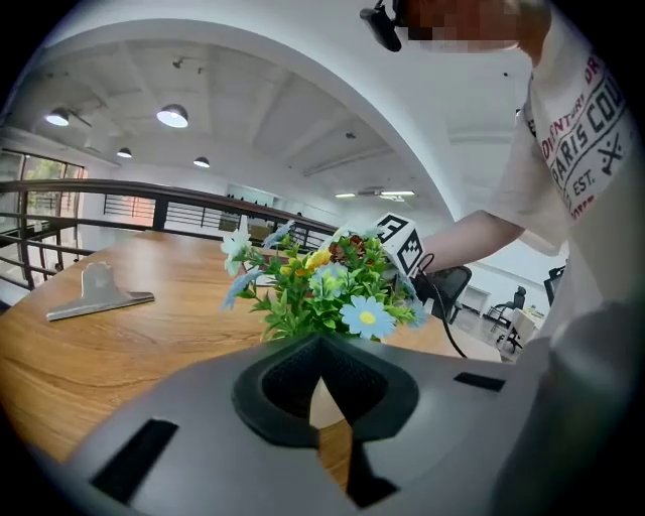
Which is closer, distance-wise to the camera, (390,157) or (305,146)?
(390,157)

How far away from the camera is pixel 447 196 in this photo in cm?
234.1

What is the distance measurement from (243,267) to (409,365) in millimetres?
462

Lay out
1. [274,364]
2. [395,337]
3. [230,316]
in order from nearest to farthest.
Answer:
[274,364], [230,316], [395,337]

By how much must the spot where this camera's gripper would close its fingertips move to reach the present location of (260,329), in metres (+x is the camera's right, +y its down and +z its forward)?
(-0.099, 0.056, 0.105)

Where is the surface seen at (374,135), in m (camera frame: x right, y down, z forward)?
(1.195, -2.684, 2.674)

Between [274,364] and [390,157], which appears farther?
[390,157]

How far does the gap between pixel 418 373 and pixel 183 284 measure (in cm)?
37.3

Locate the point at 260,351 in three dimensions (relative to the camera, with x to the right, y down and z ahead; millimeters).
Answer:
(-32, 50, 72)

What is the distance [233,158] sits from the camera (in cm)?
425.7

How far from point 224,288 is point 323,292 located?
0.892 feet

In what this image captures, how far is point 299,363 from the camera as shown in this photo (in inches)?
3.10

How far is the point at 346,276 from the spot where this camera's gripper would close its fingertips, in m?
0.044

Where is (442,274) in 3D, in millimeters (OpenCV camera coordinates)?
(1058, 138, 1093)

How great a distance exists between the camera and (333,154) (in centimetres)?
396.7

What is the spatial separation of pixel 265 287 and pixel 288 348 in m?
0.309

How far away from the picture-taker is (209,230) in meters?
4.652

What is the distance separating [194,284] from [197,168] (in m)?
6.075

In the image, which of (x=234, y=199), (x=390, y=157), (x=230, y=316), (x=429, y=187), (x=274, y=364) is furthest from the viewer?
(x=390, y=157)

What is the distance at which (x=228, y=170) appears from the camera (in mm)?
4421

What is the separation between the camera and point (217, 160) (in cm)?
403.5

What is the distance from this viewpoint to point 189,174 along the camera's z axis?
3.792 metres

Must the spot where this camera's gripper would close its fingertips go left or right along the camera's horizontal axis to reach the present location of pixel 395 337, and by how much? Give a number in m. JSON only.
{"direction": "right", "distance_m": 0.157}

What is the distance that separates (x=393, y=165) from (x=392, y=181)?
3.091ft

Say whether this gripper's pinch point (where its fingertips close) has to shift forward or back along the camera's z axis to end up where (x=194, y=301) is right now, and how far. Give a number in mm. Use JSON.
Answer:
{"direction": "forward", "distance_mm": 103}

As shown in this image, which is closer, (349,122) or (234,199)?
(234,199)

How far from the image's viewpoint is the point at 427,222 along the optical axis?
14.217 ft
